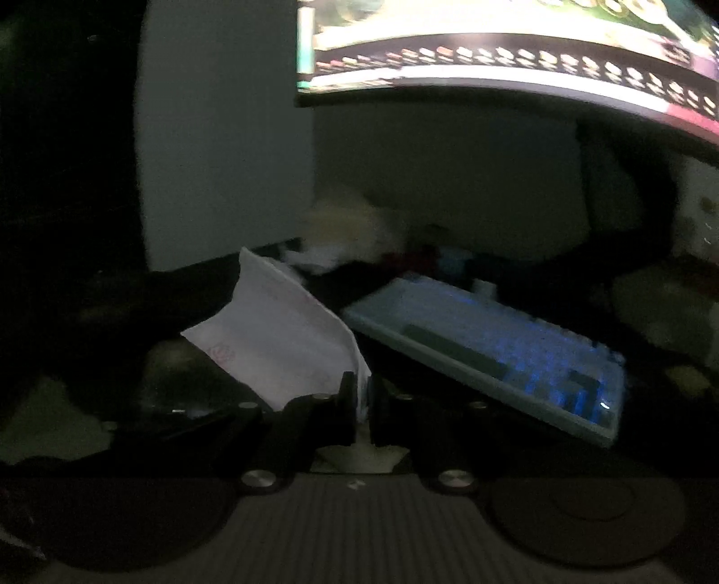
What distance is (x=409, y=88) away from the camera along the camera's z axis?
28.0 cm

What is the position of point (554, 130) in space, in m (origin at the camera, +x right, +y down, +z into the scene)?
(0.289, -0.252, 0.384)

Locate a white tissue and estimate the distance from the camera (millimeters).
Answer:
(277, 342), 157 millimeters

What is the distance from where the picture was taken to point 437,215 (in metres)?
0.567

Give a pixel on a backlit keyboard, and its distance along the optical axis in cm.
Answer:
[494, 355], 30.8 cm

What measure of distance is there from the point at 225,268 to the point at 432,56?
421mm

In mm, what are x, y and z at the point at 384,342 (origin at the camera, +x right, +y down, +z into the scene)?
(29, 42, 351)

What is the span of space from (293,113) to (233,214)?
37.4cm

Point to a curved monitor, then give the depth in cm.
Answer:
[517,68], 20.9 cm

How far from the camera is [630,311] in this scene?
38.6 cm

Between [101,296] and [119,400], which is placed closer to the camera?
[119,400]

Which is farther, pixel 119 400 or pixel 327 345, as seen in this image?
pixel 119 400

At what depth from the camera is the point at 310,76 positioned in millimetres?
343

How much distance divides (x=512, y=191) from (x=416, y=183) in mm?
178

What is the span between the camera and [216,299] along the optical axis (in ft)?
1.381

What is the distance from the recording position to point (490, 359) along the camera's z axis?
0.303 metres

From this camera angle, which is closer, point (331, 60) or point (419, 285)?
point (331, 60)

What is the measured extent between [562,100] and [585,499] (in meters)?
0.283

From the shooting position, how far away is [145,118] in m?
0.886

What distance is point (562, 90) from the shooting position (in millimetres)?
194
